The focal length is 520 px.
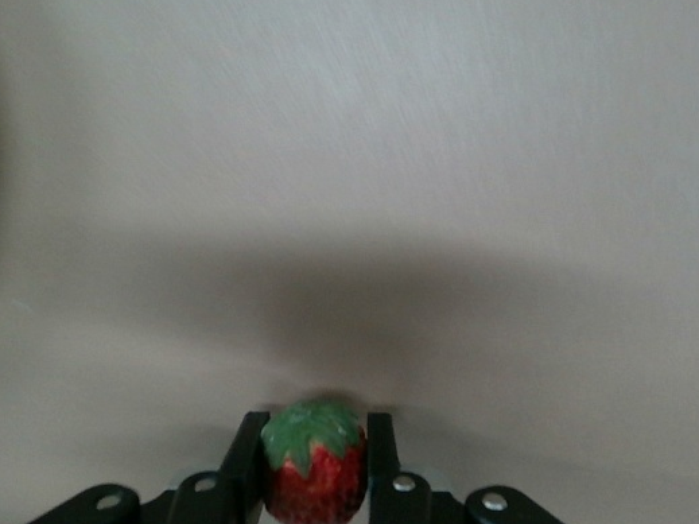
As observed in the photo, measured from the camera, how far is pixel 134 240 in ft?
0.522

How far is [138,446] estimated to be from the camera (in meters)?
0.171

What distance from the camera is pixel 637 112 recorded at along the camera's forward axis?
0.483 ft

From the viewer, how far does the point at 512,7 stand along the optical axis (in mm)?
144

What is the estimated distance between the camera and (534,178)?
15.2 centimetres

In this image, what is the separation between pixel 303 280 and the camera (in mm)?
160

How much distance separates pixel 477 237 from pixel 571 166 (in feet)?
0.111

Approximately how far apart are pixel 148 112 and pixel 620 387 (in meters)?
0.166

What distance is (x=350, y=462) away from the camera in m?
0.137

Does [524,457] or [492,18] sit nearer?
[492,18]

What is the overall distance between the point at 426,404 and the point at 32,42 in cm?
16.1

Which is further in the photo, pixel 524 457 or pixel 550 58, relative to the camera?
pixel 524 457

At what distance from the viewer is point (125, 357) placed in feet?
0.544

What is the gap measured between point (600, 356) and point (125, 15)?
6.84 inches

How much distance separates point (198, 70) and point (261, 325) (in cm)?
7.8

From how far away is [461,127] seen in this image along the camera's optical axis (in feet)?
0.492

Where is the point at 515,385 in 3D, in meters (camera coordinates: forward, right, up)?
(0.163, 0.051, -0.038)

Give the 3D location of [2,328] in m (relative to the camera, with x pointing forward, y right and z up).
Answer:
(0.165, -0.110, -0.021)

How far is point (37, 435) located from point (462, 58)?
0.179 m

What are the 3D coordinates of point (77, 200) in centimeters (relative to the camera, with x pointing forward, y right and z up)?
(15.7, -8.3, 1.9)
